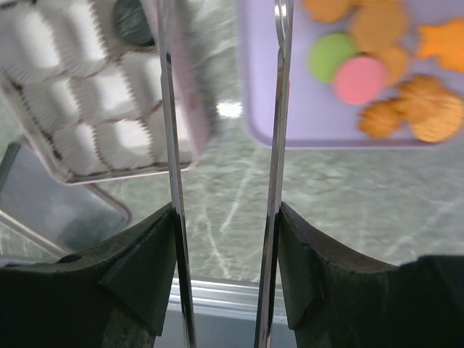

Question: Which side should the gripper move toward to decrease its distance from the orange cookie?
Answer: Right.

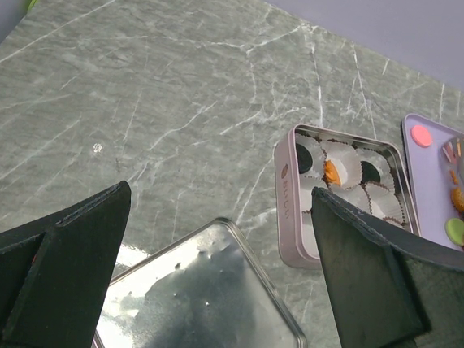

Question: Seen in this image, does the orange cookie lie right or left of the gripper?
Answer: Right.

